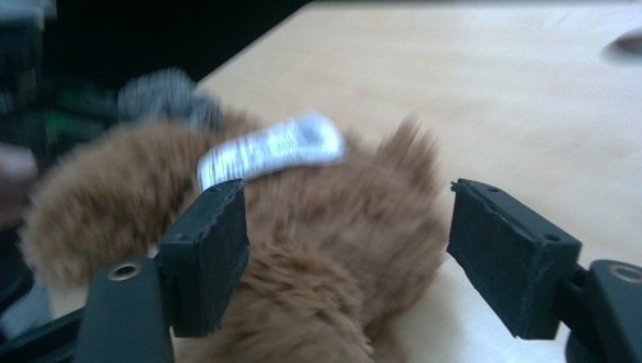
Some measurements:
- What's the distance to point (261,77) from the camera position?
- 52.9 centimetres
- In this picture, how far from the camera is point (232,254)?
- 8.2 centimetres
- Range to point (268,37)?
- 65.8 centimetres
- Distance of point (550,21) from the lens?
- 36.2 centimetres
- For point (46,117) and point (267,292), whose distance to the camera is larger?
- point (46,117)
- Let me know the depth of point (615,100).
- 26.1 centimetres
